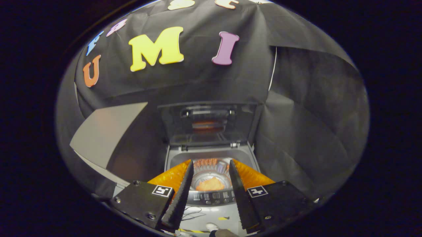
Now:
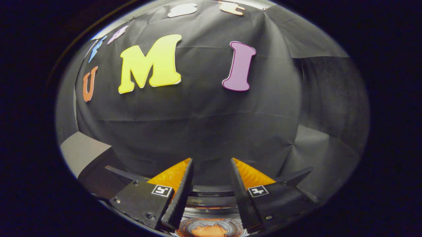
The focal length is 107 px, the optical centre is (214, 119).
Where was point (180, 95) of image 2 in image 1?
[182, 69]
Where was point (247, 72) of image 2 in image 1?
[231, 52]
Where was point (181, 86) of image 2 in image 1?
[183, 62]
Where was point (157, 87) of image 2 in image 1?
[165, 64]
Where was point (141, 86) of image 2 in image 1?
[152, 64]
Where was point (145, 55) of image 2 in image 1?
[153, 42]
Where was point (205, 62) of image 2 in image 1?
[200, 45]
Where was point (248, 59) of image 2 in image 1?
[232, 44]
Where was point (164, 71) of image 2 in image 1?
[171, 53]
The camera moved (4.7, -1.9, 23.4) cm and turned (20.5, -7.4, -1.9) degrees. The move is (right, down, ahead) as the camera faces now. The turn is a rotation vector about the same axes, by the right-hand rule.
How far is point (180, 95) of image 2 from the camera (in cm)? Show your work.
Same point in image 1: (182, 69)
Lens distortion: too large to triangulate
Depth by eye ≈ 45.6 cm
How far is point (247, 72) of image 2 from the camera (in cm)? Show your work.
Same point in image 1: (231, 52)
Lens distortion: too large to triangulate
Depth by eye ≈ 45.3 cm
